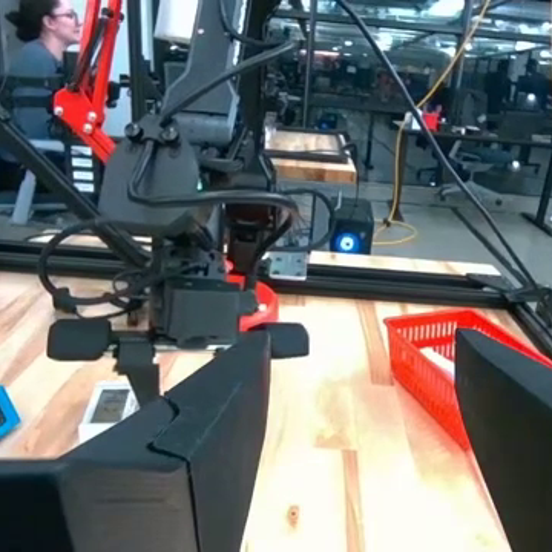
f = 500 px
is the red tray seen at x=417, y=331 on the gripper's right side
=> yes
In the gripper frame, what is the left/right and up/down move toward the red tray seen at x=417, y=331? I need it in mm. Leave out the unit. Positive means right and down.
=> 84, 182
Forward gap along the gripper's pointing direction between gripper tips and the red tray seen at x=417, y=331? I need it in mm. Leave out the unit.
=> 363
